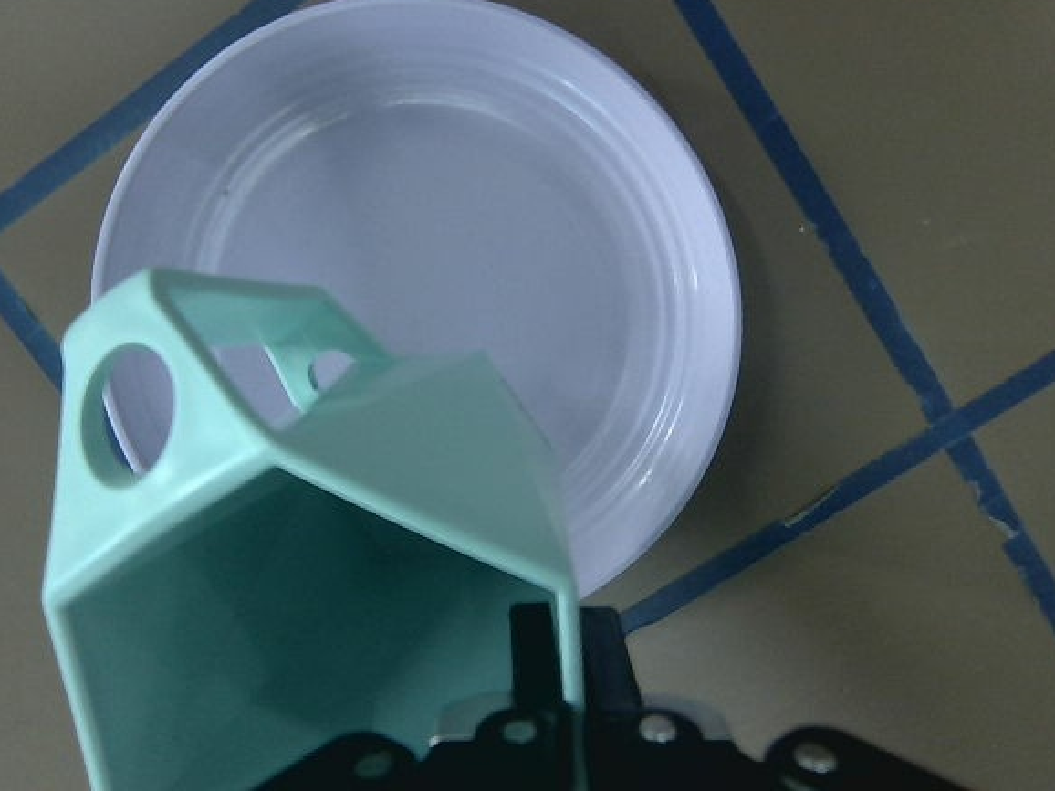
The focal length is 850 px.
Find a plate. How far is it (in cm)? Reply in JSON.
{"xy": [438, 159], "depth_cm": 27.2}
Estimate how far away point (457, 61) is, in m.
0.258
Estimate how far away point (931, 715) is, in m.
0.309
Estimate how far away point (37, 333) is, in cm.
29.0
